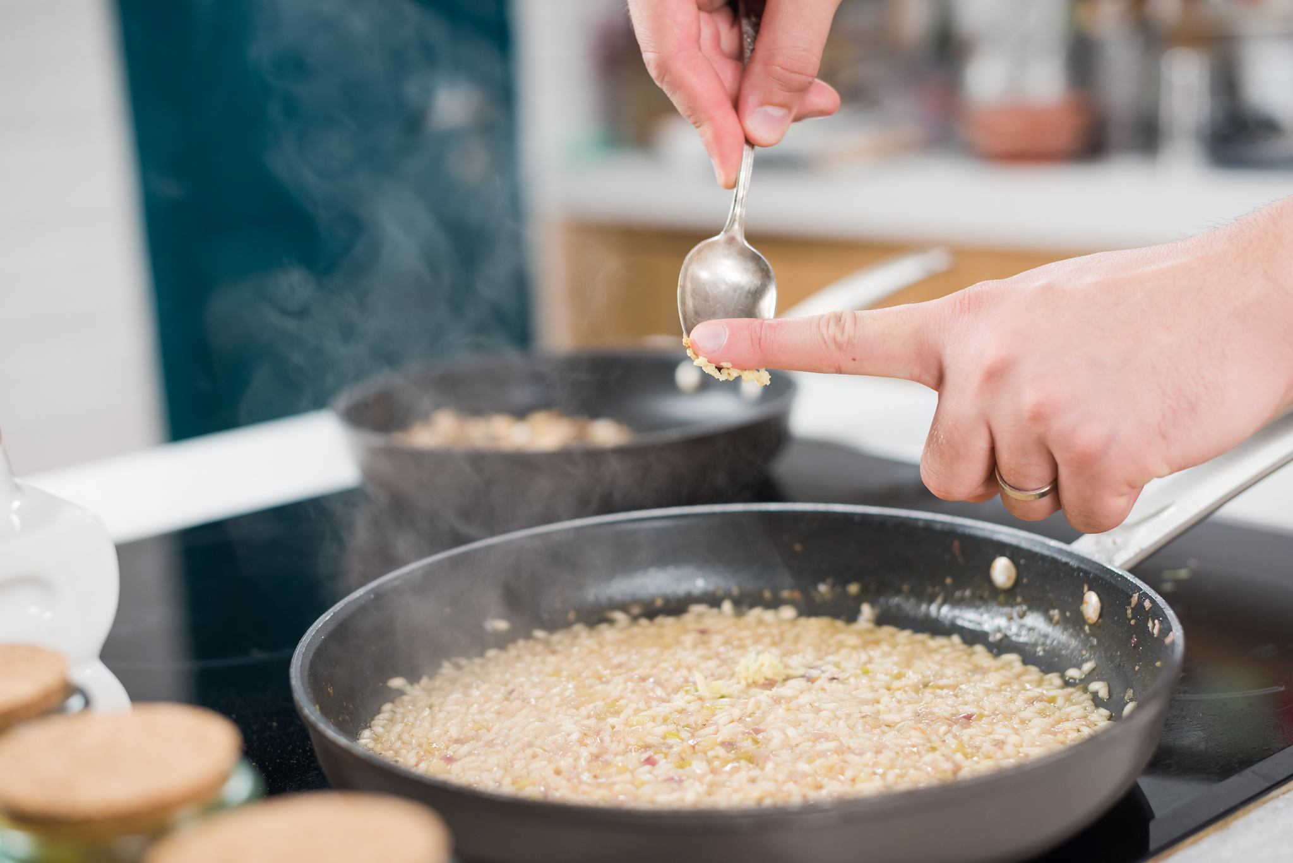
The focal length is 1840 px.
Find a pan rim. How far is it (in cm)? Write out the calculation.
Position in the image: (747, 814)
Opposite edges: (295, 697), (1180, 665)
Span in the image = sqrt((1180 - 295)^2 + (697 - 665)^2) = 886 px
Real span ≈ 25.3 cm
Distance from the camera = focal length * real span / span in the image = 1840 * 25.3 / 886 = 52.5 cm
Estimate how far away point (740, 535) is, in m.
0.795
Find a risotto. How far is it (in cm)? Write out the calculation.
Position in the image: (727, 709)
Opposite edges: (360, 735), (1105, 709)
Span in the image = sqrt((1105 - 360)^2 + (735 - 709)^2) = 745 px
Real span ≈ 27.8 cm
Distance from the camera = focal length * real span / span in the image = 1840 * 27.8 / 745 = 68.7 cm
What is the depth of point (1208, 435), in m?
0.648
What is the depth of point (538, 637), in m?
0.774
